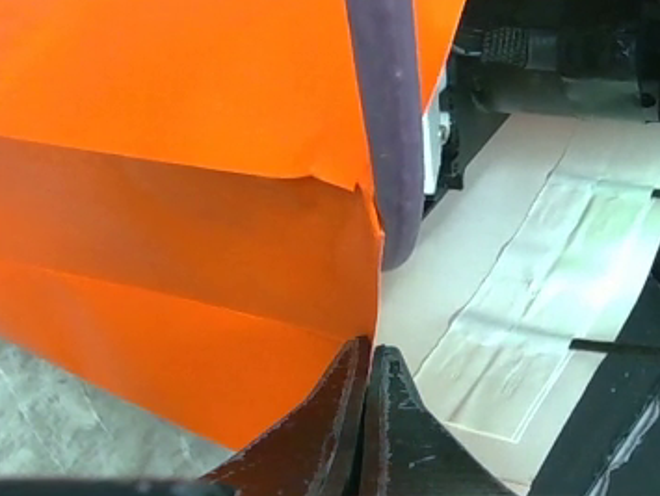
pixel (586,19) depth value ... 7 in
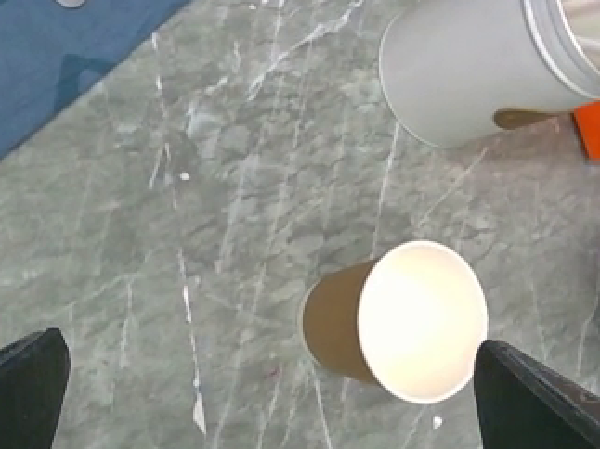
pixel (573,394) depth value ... 4 in
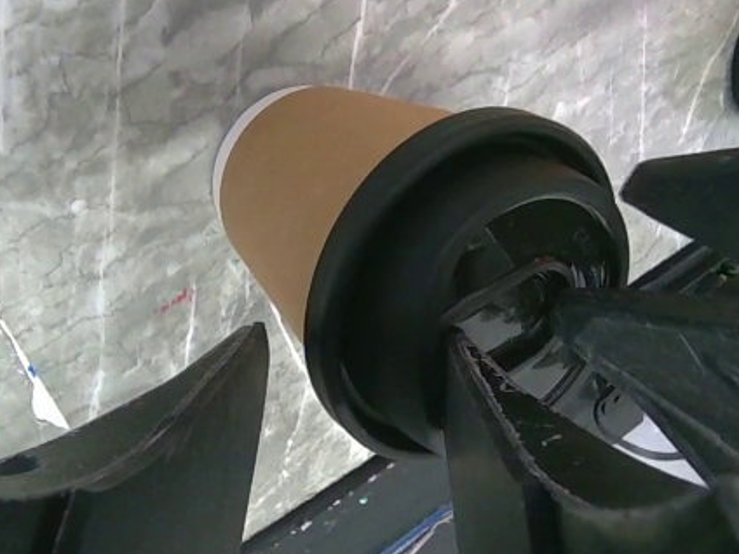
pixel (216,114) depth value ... 8 in
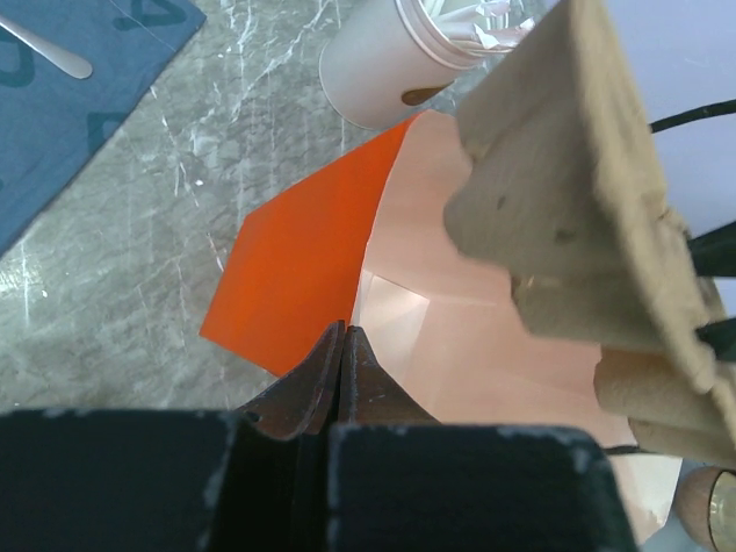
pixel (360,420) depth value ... 3 in
